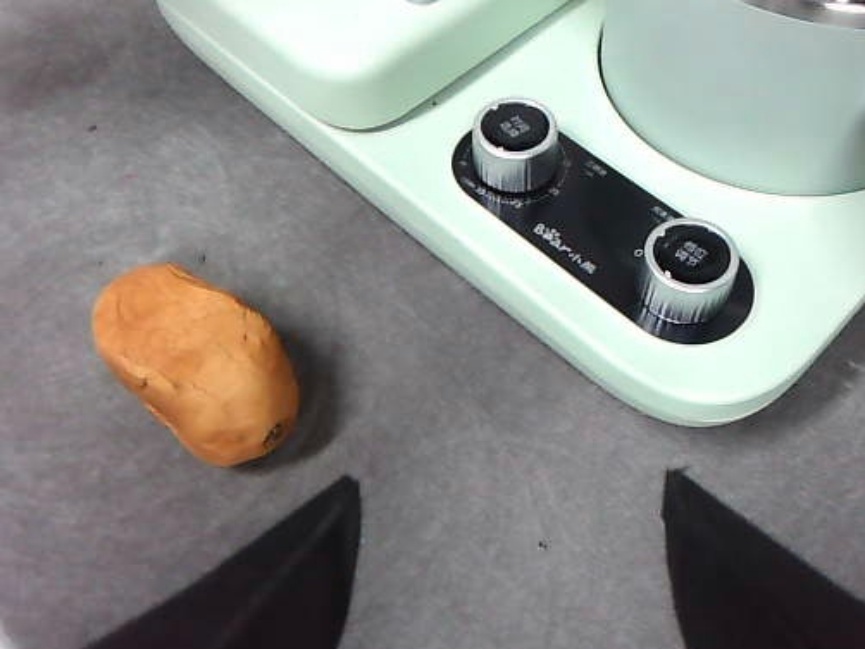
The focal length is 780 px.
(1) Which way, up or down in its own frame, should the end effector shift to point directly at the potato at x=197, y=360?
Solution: down
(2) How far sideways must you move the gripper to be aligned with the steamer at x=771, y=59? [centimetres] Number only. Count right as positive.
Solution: +8.5
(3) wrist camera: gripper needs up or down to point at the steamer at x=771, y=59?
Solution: up
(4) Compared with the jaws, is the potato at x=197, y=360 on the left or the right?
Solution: left
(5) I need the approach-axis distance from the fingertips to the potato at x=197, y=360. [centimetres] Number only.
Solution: 14.9
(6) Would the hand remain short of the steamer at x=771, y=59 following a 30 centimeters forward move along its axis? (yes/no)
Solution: no
